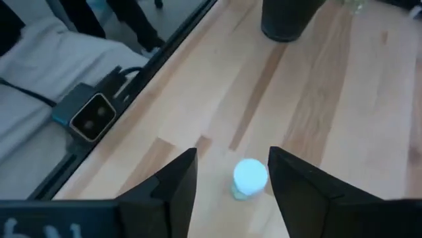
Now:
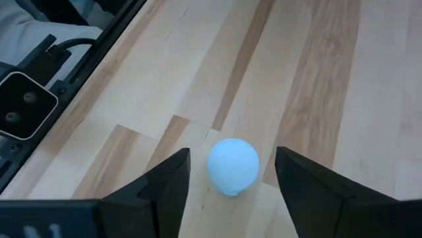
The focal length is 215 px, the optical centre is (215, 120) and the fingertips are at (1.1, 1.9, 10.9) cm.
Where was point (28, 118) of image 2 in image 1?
[97, 125]
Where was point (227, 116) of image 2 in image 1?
[241, 140]
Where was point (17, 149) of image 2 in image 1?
[80, 147]
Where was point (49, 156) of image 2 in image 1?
[103, 157]
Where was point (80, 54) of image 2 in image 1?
[131, 79]
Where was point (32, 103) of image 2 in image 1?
[102, 115]
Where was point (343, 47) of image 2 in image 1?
[330, 97]
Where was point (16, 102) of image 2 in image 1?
[93, 114]
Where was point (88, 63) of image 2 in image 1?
[135, 86]
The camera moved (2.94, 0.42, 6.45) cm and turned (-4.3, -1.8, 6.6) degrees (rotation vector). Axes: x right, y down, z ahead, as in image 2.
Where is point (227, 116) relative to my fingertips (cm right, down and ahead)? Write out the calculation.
In image 1: (241, 140)
Lens distortion: small
With the camera's turn undone = (241, 140) rotated by (4.3, 1.8, -6.6) degrees = (249, 120)
Disparity in x = 249 - 227 = 22 px
Pixels from centre = 249 - 215 = 34 px
Depth = (focal length × move right - pixels from centre × move ahead) / disparity = (215 × 2.94 - 34 × 6.45) / 22 = (632.1 - 219.3) / 22 = 412.8 / 22 = 18.8 cm
Right of the camera = (x - centre x) × depth / focal length = (227 - 215) × 18.8 / 215 = 1.0 cm
Down from the camera = (y - centre y) × depth / focal length = (116 - 120) × 18.8 / 215 = -0.3 cm
Offset = (right, down, depth) - fingertips = (1.0, -0.3, 18.8) - (1.1, 1.9, 10.9) = (-0.1, -2.2, 7.9) cm
Between the fingers? no
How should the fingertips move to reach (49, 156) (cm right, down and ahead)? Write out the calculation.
In image 1: (103, 157)
Lens distortion: small
With the camera's turn undone = (103, 157) rotated by (4.3, 1.8, -6.6) degrees = (117, 152)
Disparity in x = 117 - 49 = 68 px
Pixels from centre = 117 - 215 = -98 px
Depth = (focal length × move right - pixels from centre × move ahead) / disparity = (215 × 2.94 - (-98) × 6.45) / 68 = (632.1 - (-632.1)) / 68 = 1264.2 / 68 = 18.6 cm
Right of the camera ≈ -14.6 cm
Down from the camera ≈ 3.1 cm
Offset = (right, down, depth) - fingertips = (-14.6, 3.1, 18.6) - (1.1, 1.9, 10.9) = (-15.7, 1.2, 7.7) cm
Between the fingers? no
